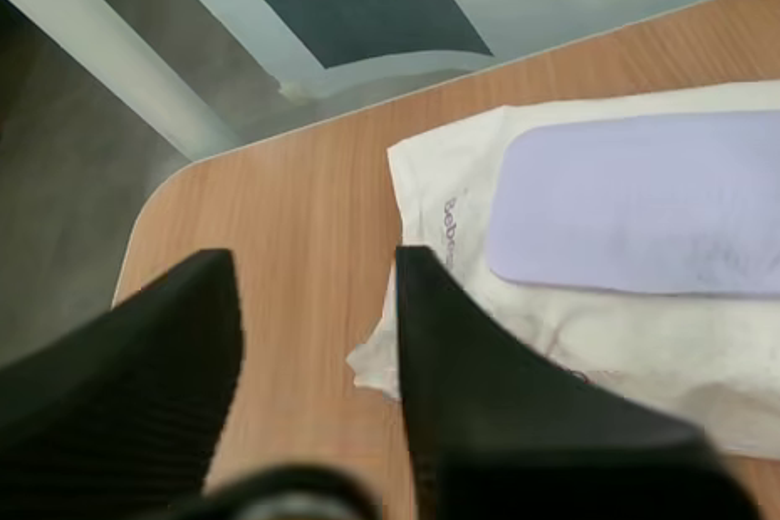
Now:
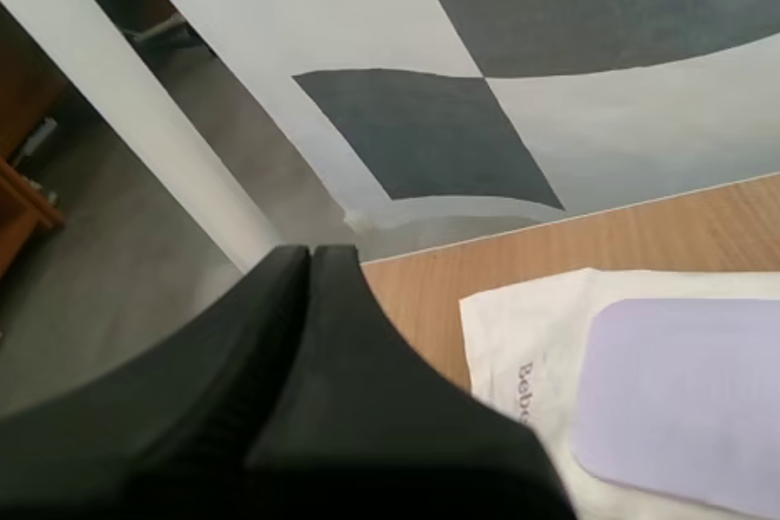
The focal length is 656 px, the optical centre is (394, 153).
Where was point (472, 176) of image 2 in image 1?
[396, 34]
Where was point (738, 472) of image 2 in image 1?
[628, 260]
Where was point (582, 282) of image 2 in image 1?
[500, 120]
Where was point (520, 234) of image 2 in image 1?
[446, 86]
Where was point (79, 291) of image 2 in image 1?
[27, 198]
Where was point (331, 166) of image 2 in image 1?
[255, 35]
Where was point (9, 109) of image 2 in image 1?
out of view
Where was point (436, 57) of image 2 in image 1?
out of view
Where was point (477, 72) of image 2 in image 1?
out of view
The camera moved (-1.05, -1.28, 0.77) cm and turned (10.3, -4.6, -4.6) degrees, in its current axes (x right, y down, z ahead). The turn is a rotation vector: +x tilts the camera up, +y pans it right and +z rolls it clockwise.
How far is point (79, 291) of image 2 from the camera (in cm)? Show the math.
Match in image 1: (27, 198)
Lens distortion: small
Corrected for the turn = (27, 198) rotated by (-10.3, 4.6, 4.6) degrees = (78, 287)
Shift in y = 287 - 291 = -4 px, too small to triangulate
Estimated depth: about 187.6 cm
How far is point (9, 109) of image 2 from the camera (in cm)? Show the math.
Match in image 1: out of view, so can't triangulate
Estimated depth: about 235.5 cm
